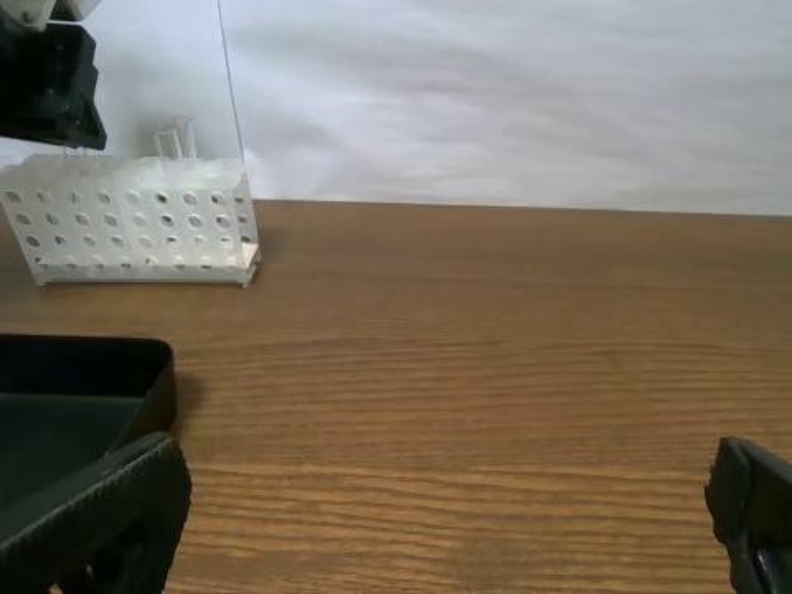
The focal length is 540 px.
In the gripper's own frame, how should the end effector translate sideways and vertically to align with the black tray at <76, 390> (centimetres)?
left 23.8 centimetres, then down 13.6 centimetres
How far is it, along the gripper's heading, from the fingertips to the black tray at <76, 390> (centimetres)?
19.5 centimetres
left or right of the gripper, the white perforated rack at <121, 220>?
left
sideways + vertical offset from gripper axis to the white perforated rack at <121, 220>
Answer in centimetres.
left 26.6 centimetres, then down 7.2 centimetres
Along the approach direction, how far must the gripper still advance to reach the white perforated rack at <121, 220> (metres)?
0.331 metres
